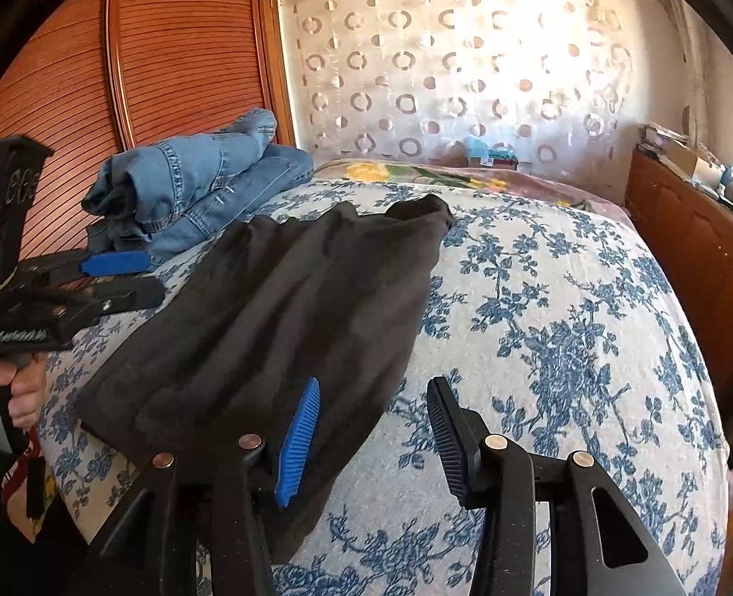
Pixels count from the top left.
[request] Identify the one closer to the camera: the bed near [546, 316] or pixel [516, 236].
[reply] bed near [546, 316]
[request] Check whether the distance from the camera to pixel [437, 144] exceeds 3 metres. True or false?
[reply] false
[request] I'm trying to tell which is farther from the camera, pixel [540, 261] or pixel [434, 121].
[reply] pixel [434, 121]
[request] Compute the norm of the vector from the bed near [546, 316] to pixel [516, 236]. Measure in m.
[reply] 0.110
